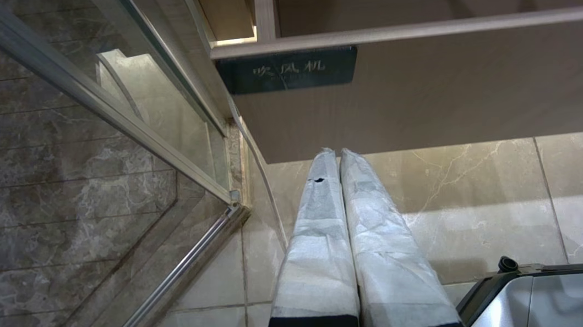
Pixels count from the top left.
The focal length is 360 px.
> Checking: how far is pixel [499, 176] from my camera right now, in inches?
Maybe 20.3 inches.
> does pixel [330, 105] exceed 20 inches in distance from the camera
No
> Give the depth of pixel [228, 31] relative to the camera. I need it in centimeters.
About 42.9 centimeters from the camera.
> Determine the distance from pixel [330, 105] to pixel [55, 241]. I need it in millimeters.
My estimate is 470 millimeters.
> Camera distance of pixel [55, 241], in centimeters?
That's 50.3 centimeters.
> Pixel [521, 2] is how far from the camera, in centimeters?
I'd say 37.0 centimeters.
